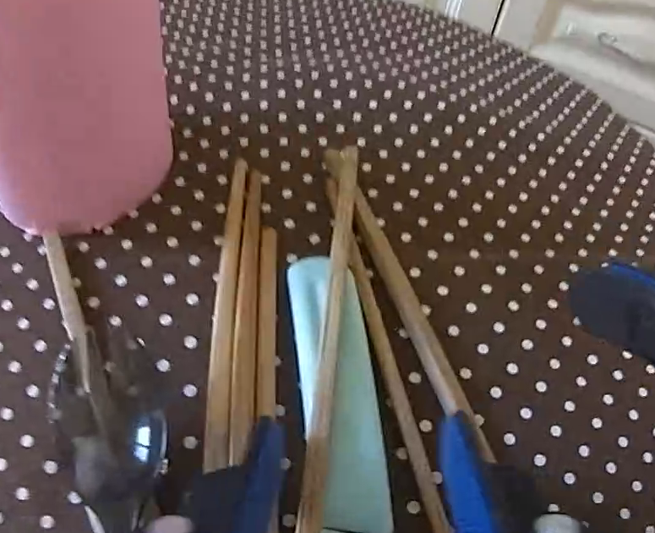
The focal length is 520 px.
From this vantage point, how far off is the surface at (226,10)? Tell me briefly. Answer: It's roughly 12 inches from the lens.
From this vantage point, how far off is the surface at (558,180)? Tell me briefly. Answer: It's roughly 9 inches from the lens.
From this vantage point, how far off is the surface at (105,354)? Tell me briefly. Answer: It's roughly 6 inches from the lens.
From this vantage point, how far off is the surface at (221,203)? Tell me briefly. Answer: It's roughly 8 inches from the lens.
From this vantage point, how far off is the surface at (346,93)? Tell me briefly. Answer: It's roughly 10 inches from the lens.
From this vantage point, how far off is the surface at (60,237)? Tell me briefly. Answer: It's roughly 7 inches from the lens.
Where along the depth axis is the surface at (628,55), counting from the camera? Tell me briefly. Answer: Approximately 22 inches.
